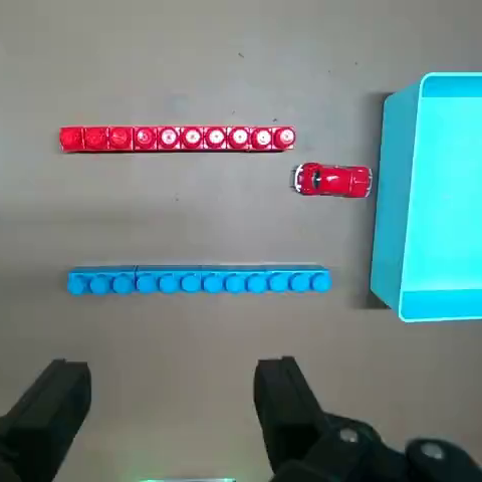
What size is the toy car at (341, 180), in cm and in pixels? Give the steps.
Actual size ≈ 10.9 cm
Endpoints: (294, 177), (371, 182)
Size in pixels = √((371 - 294)² + (182 - 177)²) = 77 px
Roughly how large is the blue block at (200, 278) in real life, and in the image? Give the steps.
Actual size ≈ 37.1 cm
Endpoints: (68, 280), (330, 278)
Size in pixels = √((330 - 68)² + (280 - 278)²) = 262 px
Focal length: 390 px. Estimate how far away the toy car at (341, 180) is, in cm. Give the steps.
Depth = focal length · actual size / size in pixels = 390 · 10.9 / 77 = 55.2 cm
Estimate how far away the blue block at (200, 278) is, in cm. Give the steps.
Depth = focal length · actual size / size in pixels = 390 · 37.1 / 262 = 55.2 cm
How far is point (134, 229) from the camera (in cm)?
57.8
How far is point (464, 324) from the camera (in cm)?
63.8
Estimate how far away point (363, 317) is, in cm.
62.5
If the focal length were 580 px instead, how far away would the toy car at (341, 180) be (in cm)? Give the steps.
Depth = focal length · actual size / size in pixels = 580 · 10.9 / 77 = 82.1 cm
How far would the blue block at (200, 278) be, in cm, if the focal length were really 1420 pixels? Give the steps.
Depth = focal length · actual size / size in pixels = 1420 · 37.1 / 262 = 201.1 cm
